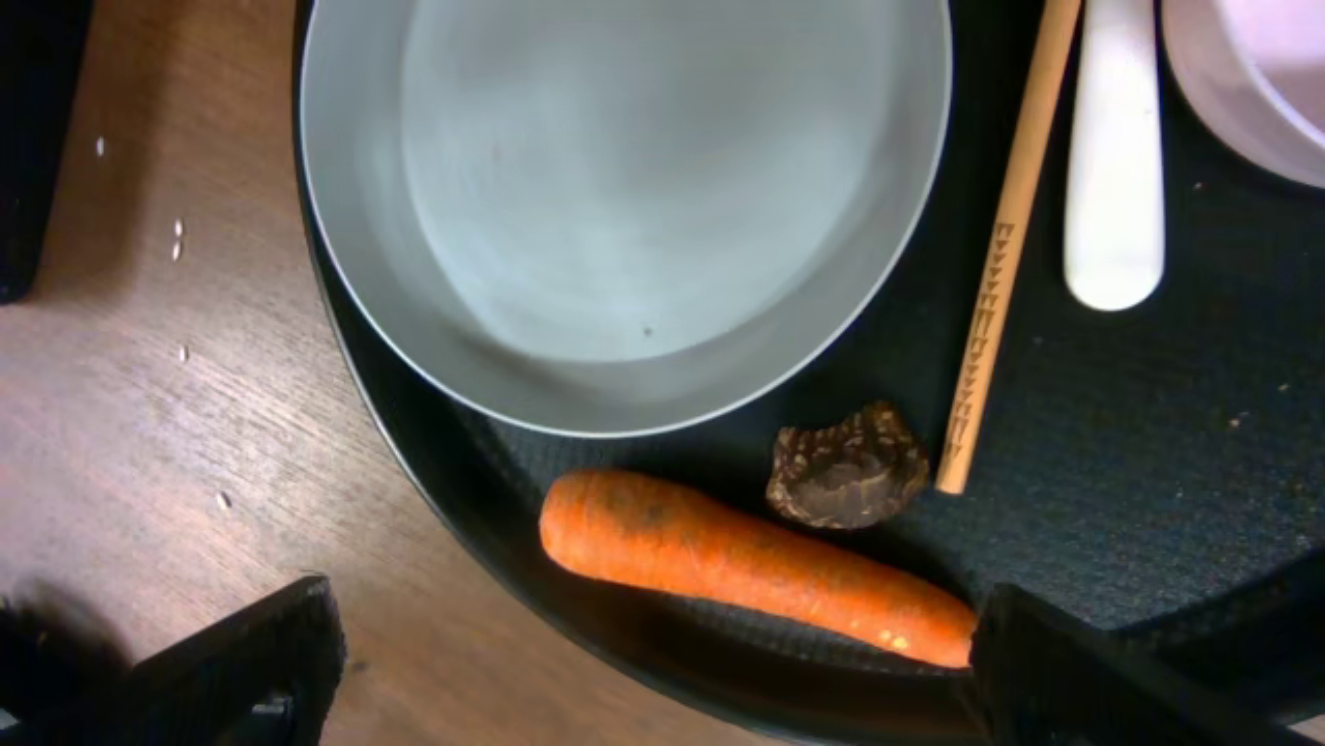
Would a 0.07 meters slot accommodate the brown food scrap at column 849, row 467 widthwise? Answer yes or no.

Yes

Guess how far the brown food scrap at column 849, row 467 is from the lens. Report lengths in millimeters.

About 175 millimeters.

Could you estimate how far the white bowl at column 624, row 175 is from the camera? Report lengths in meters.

Around 0.205 meters.

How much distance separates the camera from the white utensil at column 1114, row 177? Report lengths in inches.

Estimated at 6.6 inches.

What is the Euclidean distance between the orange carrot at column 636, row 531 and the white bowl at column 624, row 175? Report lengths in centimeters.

Roughly 10.6 centimeters.

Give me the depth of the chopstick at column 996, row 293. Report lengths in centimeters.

It's roughly 17.5 centimeters from the lens.

